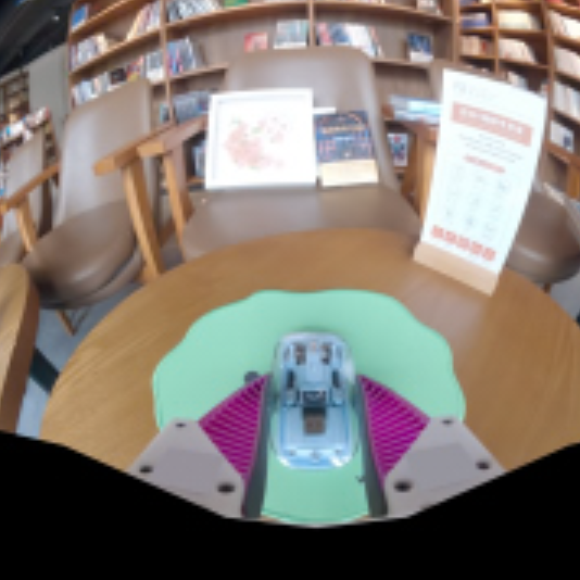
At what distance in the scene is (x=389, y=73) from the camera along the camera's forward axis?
1.434 meters

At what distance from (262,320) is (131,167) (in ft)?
1.750

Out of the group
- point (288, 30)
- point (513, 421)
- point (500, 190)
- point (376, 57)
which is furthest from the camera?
point (376, 57)

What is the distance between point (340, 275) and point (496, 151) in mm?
210

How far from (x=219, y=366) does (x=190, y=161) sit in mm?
1866

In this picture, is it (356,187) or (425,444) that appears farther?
(356,187)

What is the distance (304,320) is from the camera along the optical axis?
26.3 cm

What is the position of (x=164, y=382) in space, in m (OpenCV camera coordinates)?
(-0.110, 0.082, 0.222)

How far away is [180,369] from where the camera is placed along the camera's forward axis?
23.2 cm

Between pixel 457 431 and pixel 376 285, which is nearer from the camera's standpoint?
pixel 457 431

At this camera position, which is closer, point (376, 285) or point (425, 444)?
point (425, 444)

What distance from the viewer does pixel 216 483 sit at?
68 millimetres

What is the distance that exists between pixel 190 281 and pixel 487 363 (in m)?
0.319

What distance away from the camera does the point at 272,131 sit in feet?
2.272

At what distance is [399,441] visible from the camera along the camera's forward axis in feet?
0.282

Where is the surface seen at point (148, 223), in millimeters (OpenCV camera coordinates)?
(-365, -162, 650)

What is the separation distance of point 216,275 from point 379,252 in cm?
19.4

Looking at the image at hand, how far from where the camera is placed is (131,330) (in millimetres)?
267

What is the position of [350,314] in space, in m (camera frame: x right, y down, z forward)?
(0.056, 0.023, 0.263)

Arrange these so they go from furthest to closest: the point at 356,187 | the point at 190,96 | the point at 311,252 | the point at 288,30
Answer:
1. the point at 190,96
2. the point at 288,30
3. the point at 356,187
4. the point at 311,252

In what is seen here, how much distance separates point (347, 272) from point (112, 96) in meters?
1.030

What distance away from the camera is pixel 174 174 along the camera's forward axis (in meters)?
0.605

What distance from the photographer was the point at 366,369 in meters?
0.219
